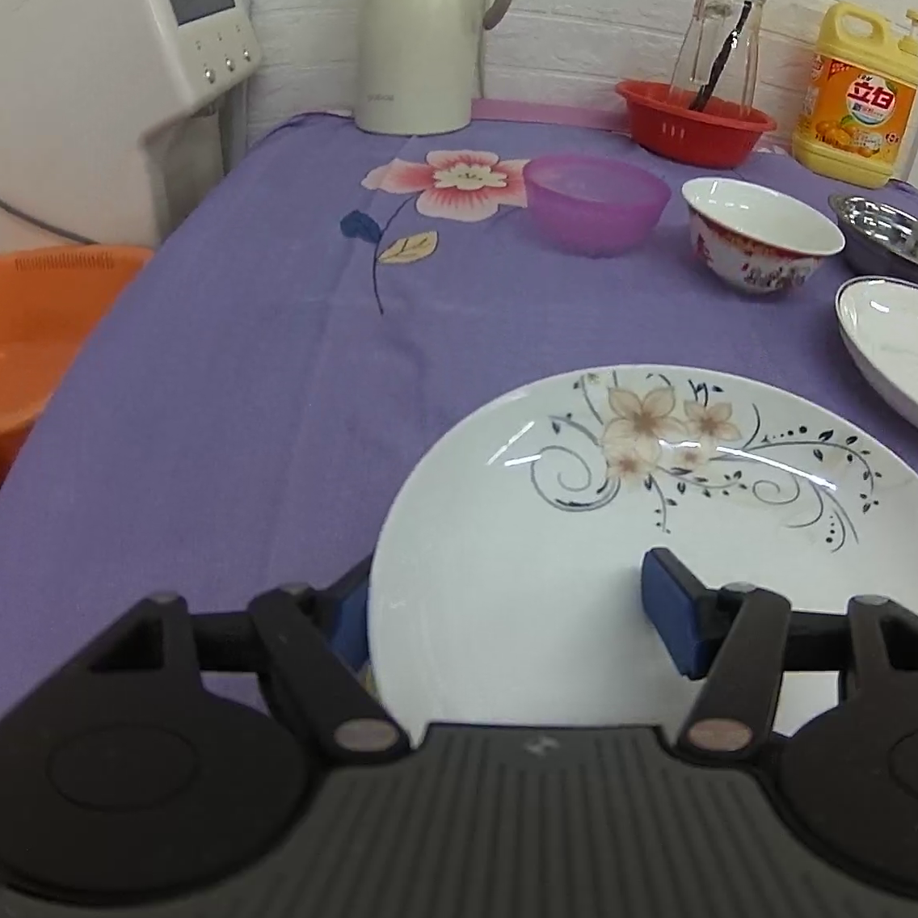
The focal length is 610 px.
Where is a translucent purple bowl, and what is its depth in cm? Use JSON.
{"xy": [597, 206], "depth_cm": 34.6}
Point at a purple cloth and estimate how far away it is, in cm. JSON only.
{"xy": [229, 440], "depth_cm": 22.6}
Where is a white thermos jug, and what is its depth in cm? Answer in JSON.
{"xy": [422, 20], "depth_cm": 48.8}
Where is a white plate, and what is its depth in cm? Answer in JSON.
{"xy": [516, 538], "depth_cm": 16.0}
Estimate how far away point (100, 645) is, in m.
0.068
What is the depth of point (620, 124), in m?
0.663
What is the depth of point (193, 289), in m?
0.304
